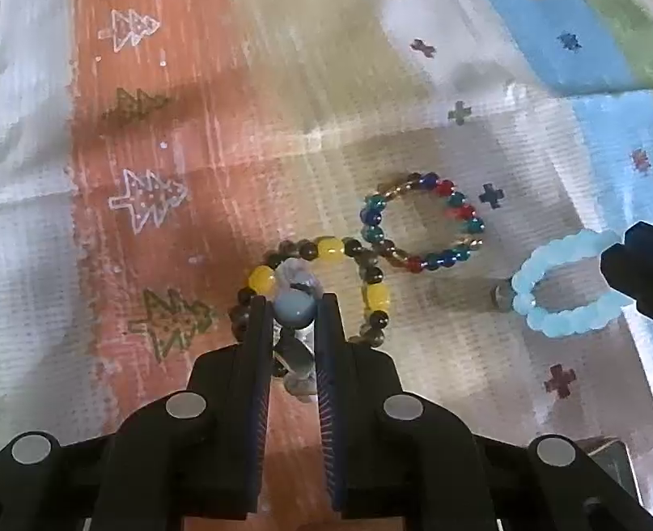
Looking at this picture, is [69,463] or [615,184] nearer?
[69,463]

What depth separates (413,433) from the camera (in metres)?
0.075

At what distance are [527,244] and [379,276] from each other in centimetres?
9.3

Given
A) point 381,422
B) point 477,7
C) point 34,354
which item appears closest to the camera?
point 381,422

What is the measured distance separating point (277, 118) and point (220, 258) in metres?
0.090

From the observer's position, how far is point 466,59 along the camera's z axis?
310 mm

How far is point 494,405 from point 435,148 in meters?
0.150

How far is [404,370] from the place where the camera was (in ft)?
0.807

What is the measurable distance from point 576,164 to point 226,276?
0.759ft

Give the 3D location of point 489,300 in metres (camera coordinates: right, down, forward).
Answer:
(0.089, 0.021, 0.263)

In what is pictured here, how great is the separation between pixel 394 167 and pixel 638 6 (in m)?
0.358

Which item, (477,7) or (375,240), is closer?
(375,240)

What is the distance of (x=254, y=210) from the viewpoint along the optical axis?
26.1 centimetres

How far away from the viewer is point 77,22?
0.280 m

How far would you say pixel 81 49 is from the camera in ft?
0.902

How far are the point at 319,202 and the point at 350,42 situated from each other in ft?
0.388

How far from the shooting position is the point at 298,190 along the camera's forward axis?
0.268 m

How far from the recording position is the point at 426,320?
0.255 meters

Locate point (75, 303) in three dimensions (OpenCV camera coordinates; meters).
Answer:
(-0.124, 0.022, 0.226)

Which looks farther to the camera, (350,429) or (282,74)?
(282,74)

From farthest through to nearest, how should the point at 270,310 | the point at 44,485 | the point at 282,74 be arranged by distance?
1. the point at 282,74
2. the point at 270,310
3. the point at 44,485

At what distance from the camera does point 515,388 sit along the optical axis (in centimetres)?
25.1

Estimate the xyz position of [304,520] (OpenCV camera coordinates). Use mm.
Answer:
(-8, 122, 216)
